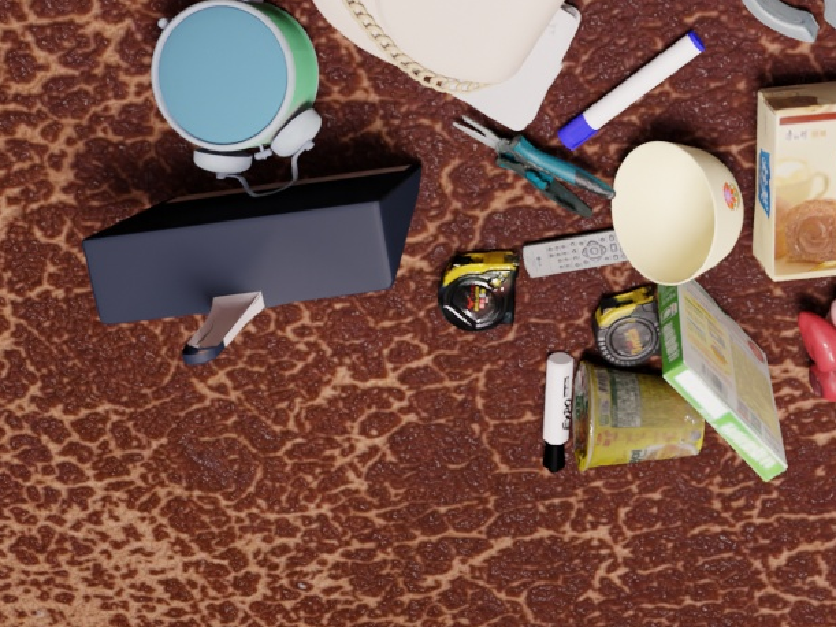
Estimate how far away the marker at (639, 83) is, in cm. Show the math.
Edge pixels: (561, 144), (700, 39)
Physical span parallel to the image plane ≈ 14.5 cm
Span in pixels = √((700 - 561)² + (144 - 39)²) = 174 px
Focal length ≈ 1260 px
Distance from the camera = focal length × physical span / span in pixels = 1260 × 14.5 / 174 = 105.0 cm
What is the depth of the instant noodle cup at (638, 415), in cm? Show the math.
Edge pixels: (572, 422), (704, 422)
Physical span parallel to the image plane ≈ 12.0 cm
Span in pixels = 704 - 572 = 132 px
Distance from the camera = focal length × physical span / span in pixels = 1260 × 12.0 / 132 = 114.5 cm
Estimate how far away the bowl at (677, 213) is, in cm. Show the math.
Edge pixels: (670, 142), (670, 285)
Physical span parallel to the image plane ≈ 11.9 cm
Span in pixels = 285 - 142 = 143 px
Distance from the camera = focal length × physical span / span in pixels = 1260 × 11.9 / 143 = 104.9 cm
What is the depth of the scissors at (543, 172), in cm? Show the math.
Edge pixels: (462, 116), (608, 198)
Physical span parallel to the image plane ≈ 14.2 cm
Span in pixels = √((608 - 462)² + (198 - 116)²) = 167 px
Distance from the camera = focal length × physical span / span in pixels = 1260 × 14.2 / 167 = 107.1 cm
